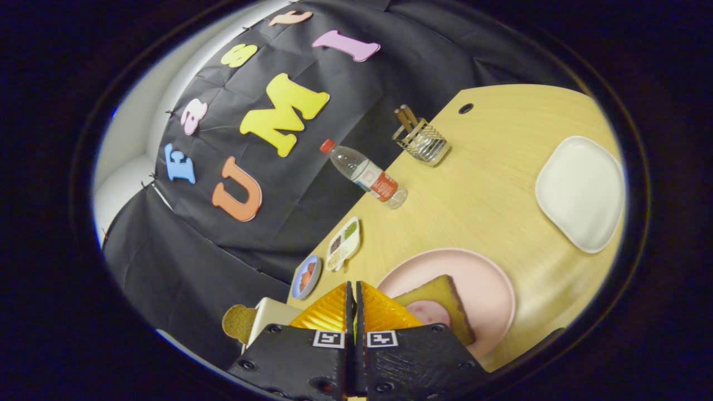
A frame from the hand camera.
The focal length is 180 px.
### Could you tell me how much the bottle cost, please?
I'm sorry, but I can't tell the bottle's price from a photo.

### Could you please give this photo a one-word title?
Tabletop

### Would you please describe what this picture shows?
A gripper is held over a light wooden table with plates, a bottle and a small wire basket on it, in front of a black cloth decorated with colourful letters.

### Would the point at column 273, row 317 be more than 40 centimetres from the camera in this shot? Reply YES or NO.
NO

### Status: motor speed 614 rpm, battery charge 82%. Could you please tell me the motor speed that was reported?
The reported motor speed is 614 rpm.

